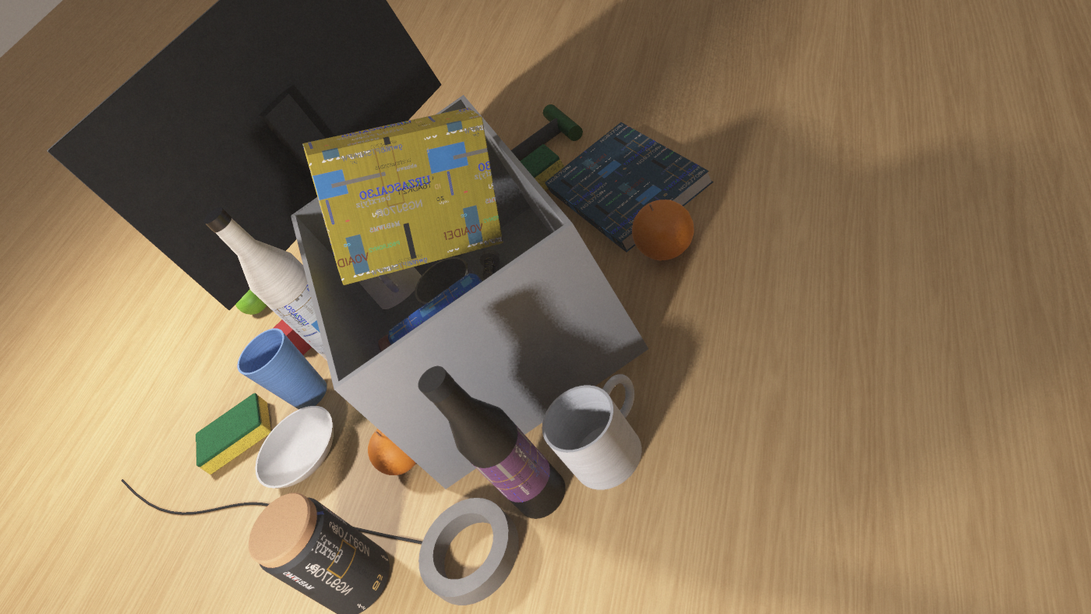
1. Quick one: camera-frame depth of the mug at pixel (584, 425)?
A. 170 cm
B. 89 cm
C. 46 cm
B.
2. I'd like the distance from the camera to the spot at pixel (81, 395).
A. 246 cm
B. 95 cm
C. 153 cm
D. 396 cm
C.
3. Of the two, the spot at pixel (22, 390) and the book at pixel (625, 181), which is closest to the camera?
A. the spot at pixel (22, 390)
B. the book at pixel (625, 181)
B.
